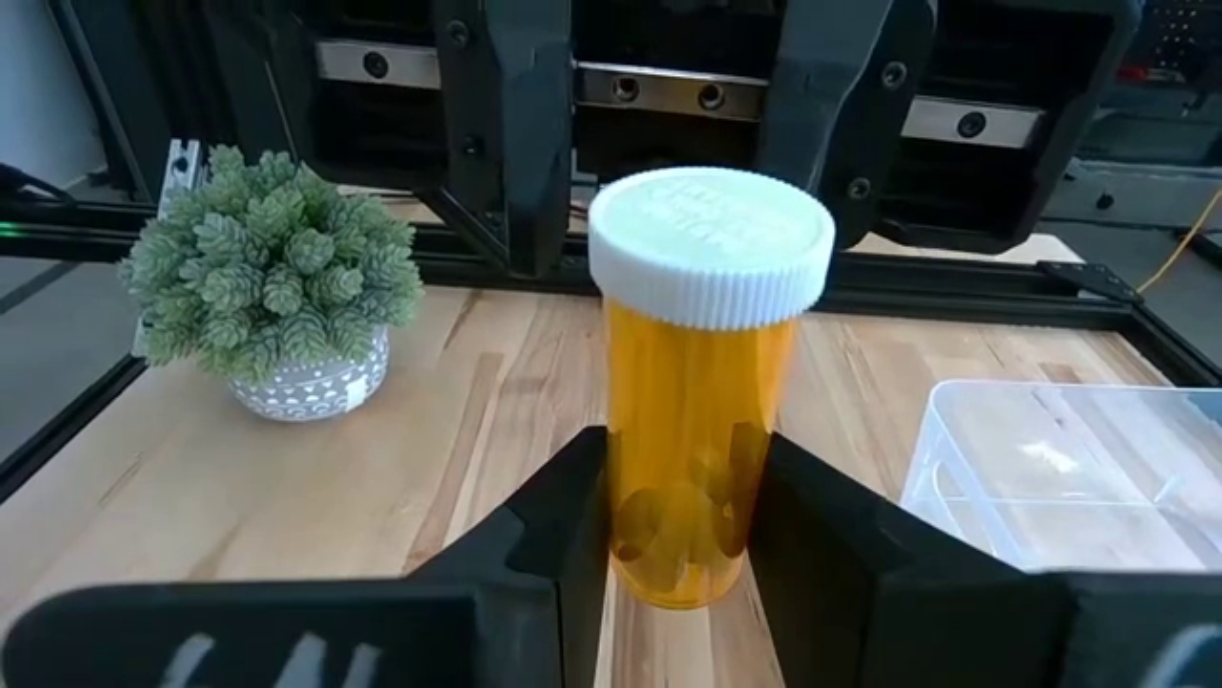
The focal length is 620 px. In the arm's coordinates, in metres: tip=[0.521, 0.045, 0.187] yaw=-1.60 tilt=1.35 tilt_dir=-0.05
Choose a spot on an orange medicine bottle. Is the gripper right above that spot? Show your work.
Orange medicine bottle: at (697, 413)
Going straight down, the gripper lands at: (687, 448)
Error right in the image ≈ -0.003 m
Error up in the image ≈ -0.022 m, after correcting for the viewing angle (in raw pixels, the point is above the landing spot)
Image right, in the arm's axes = (cos(yaw), sin(yaw)) = (cos(-1.60), sin(-1.60)) = (-0.029, -1.000)
Image up, in the arm's axes = (-sin(yaw), cos(yaw)) = (1.000, -0.029)
Move = error right * image right + error up * image up = -0.003 * (-0.029, -1.000) + (-0.022) * (1.000, -0.029) = (-0.022, 0.004) m
Goal = tip + move = (0.521, 0.045) + (-0.022, 0.004) = (0.499, 0.049) m
Length of the move = sqrt((-0.022)^2 + 0.004^2) = 0.022 m
Lined up (within 0.02 m)? 0.022 >= 0.02, so no
